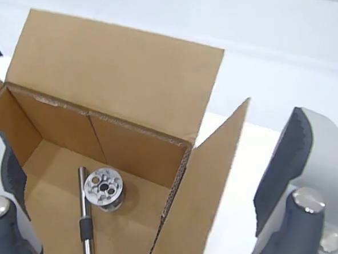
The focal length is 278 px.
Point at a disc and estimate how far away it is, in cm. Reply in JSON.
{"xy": [104, 188], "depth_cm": 43.7}
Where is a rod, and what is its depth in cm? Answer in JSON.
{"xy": [85, 224], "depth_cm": 41.6}
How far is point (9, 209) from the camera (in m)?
0.083
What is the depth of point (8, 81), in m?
0.403
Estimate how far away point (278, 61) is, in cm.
148.4
